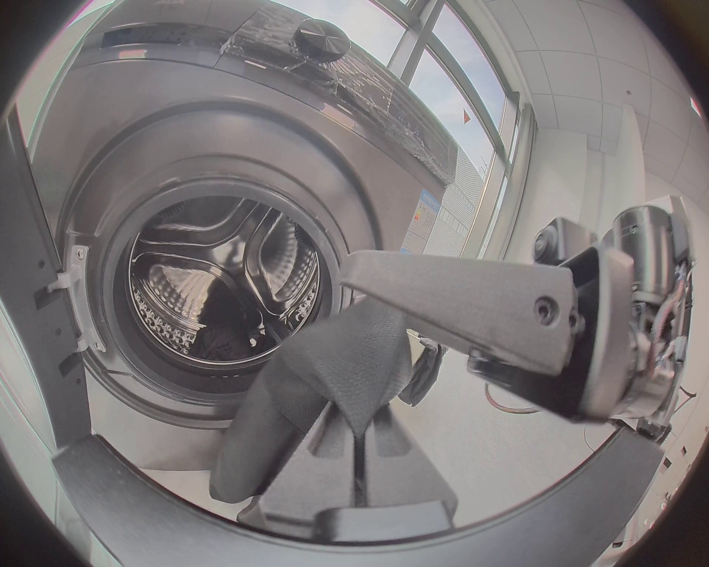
| d_depth(the point at (x=465, y=446), the point at (x=286, y=276)) | 5.2 inches |
| depth at the point at (x=215, y=302) | 17.4 inches |
| line length the point at (x=215, y=302) to the point at (x=204, y=308) | 1.3 inches |
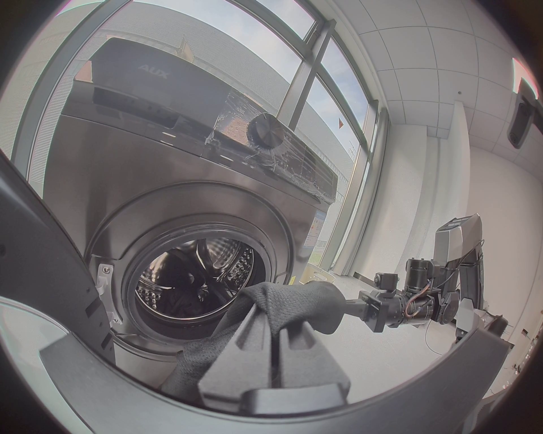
| depth at the point at (x=149, y=258) | 6.8 inches |
| line length the point at (x=152, y=182) to the point at (x=221, y=287) | 21.0 inches |
